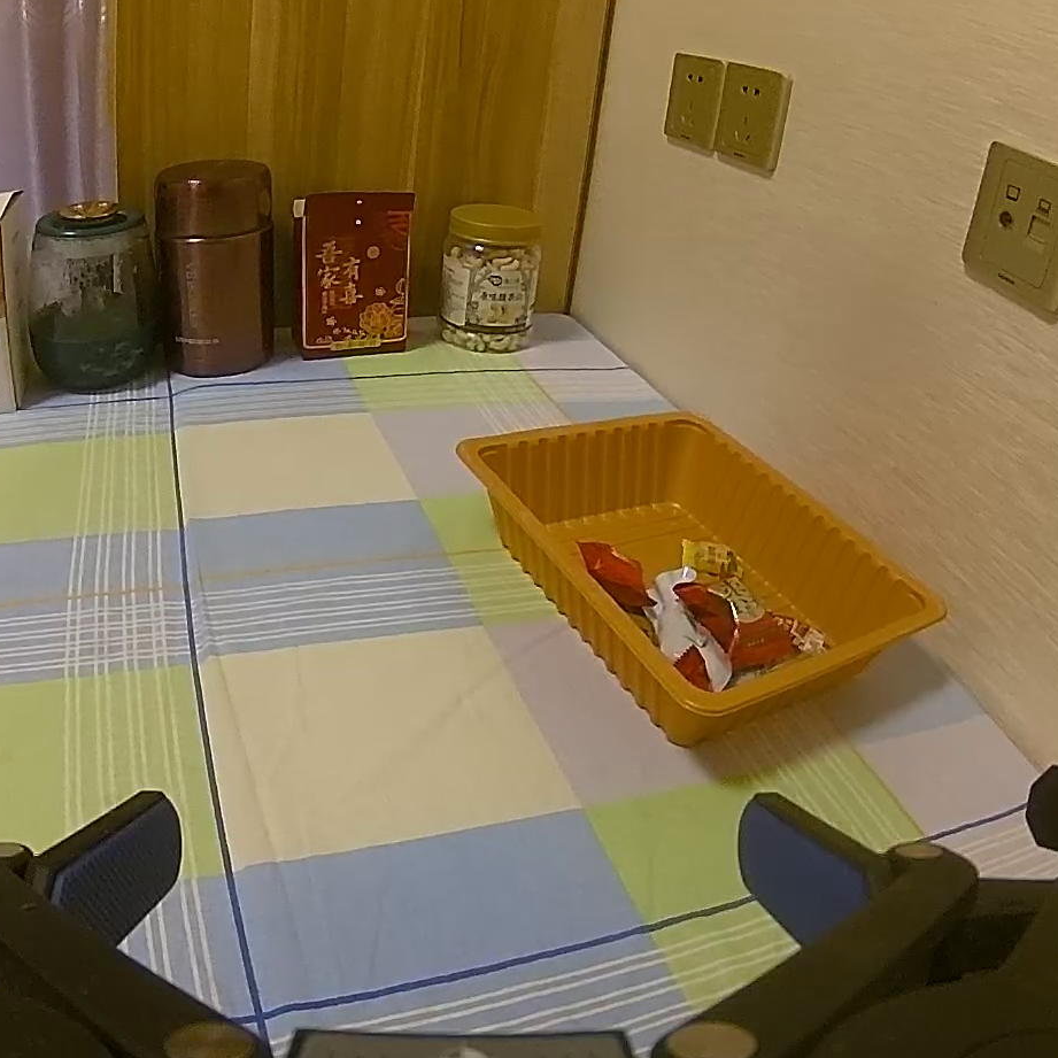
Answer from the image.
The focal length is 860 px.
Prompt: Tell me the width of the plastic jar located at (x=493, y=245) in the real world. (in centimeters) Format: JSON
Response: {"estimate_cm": 9.6}

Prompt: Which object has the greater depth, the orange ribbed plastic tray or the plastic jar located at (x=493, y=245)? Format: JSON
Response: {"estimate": "plastic jar"}

